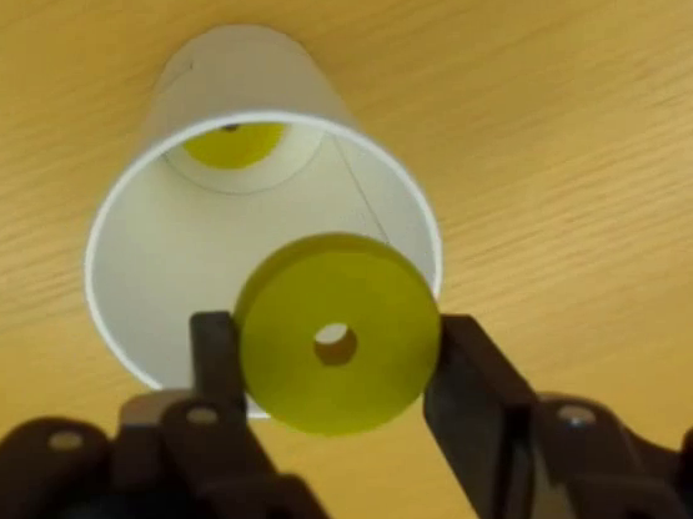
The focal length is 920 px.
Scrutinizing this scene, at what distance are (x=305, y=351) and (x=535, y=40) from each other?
0.639 feet

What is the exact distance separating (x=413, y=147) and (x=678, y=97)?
0.089 meters

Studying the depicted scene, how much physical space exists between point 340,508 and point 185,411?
1.045ft

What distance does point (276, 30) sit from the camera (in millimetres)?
302

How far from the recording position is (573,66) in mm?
327

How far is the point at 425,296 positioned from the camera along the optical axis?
0.532 feet

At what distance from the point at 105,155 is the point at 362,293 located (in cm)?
18.6

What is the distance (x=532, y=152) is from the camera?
0.343 m

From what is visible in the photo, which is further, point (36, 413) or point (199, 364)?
point (36, 413)

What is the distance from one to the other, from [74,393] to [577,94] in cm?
22.6

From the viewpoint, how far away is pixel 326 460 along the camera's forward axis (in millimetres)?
413

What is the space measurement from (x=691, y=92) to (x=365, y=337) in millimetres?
221

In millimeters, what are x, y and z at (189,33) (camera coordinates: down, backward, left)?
(-75, -298, 52)

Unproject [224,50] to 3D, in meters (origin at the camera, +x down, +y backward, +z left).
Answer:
(-0.061, -0.266, 0.036)

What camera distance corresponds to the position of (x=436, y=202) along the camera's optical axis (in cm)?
34.9

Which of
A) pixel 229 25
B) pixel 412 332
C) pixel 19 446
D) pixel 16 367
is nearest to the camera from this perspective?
pixel 19 446

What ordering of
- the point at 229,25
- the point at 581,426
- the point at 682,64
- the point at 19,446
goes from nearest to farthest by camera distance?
the point at 19,446 → the point at 581,426 → the point at 229,25 → the point at 682,64

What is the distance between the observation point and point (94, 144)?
314 millimetres

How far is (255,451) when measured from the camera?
0.389 feet

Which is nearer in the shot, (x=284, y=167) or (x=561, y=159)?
(x=284, y=167)

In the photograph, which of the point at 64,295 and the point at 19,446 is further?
the point at 64,295

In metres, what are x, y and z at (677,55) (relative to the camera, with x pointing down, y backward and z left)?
(-0.068, -0.330, -0.107)

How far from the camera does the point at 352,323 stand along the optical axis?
160 millimetres
